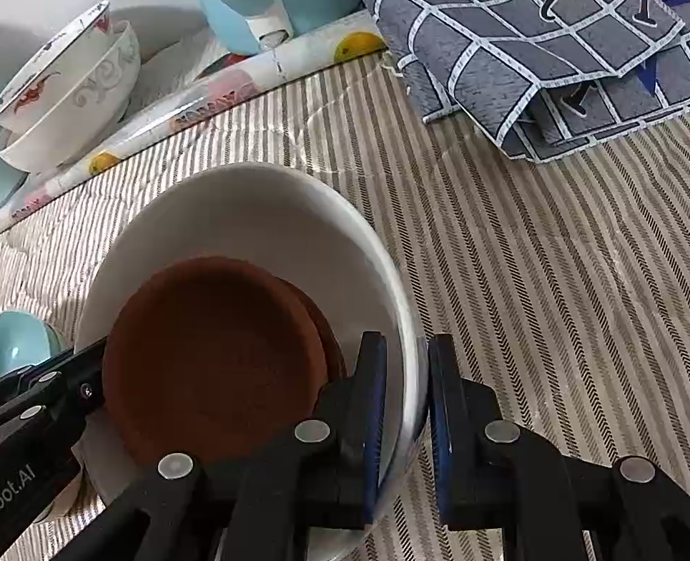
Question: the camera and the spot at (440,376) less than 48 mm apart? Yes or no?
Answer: no

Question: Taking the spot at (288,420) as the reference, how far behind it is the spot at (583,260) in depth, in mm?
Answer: 71 mm

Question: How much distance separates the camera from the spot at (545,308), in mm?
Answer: 189 mm

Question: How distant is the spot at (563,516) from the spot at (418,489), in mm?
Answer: 131 mm

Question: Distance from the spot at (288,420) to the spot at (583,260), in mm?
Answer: 157 mm

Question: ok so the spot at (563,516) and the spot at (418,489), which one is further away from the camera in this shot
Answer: the spot at (418,489)

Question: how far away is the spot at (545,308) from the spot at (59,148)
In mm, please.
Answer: 410 mm

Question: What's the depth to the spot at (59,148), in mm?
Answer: 334 mm

